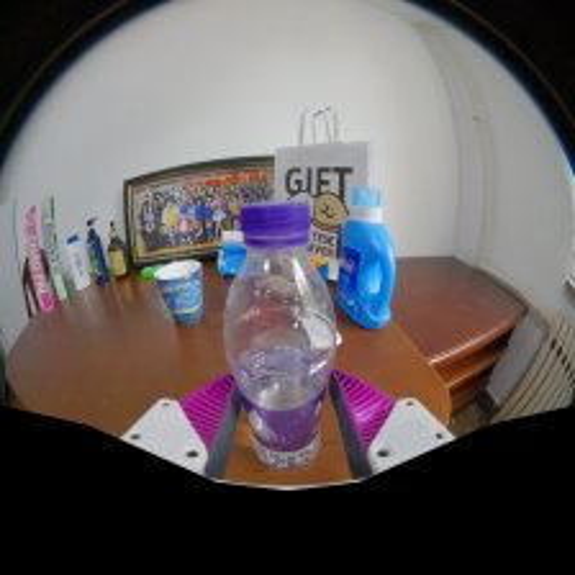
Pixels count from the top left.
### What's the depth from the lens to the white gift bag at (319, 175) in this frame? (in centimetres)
48.9 cm

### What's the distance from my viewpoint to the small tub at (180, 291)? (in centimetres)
35.5 cm

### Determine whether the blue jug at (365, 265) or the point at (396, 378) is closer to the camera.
the point at (396, 378)

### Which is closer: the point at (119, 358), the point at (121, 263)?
the point at (119, 358)

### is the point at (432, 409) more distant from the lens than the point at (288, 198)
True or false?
false

